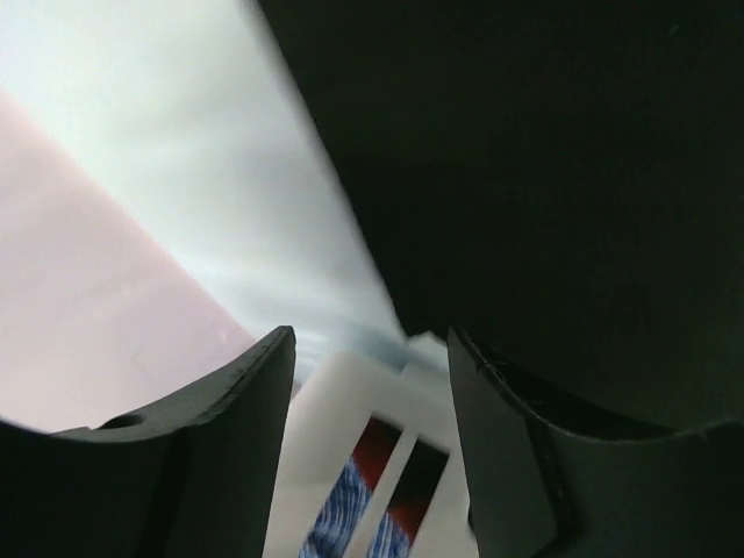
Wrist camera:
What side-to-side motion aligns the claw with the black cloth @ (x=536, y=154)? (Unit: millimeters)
37 millimeters right, approximately.
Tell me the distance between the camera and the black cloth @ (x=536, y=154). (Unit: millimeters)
It's 100 millimeters away.
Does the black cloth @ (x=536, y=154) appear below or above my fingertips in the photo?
The black cloth @ (x=536, y=154) appears above the fingertips in the photo.
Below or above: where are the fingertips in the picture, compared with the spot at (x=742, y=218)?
The fingertips appear below the spot at (x=742, y=218) in the picture.
